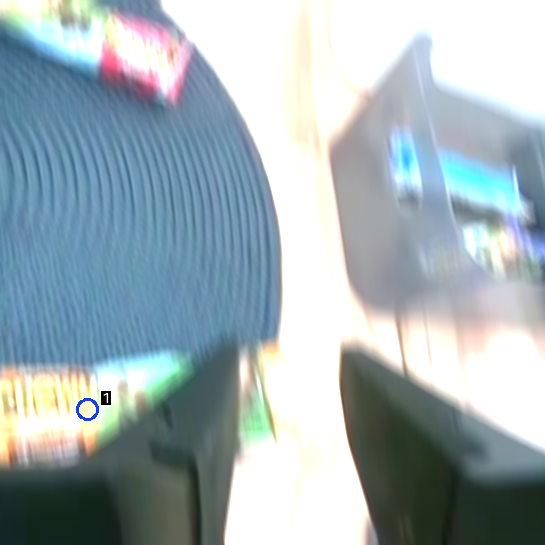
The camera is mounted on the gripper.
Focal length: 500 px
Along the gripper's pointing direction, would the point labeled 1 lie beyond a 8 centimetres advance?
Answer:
No
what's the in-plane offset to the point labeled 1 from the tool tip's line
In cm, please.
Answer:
7 centimetres to the left and 5 centimetres down to line up with the point labeled 1.
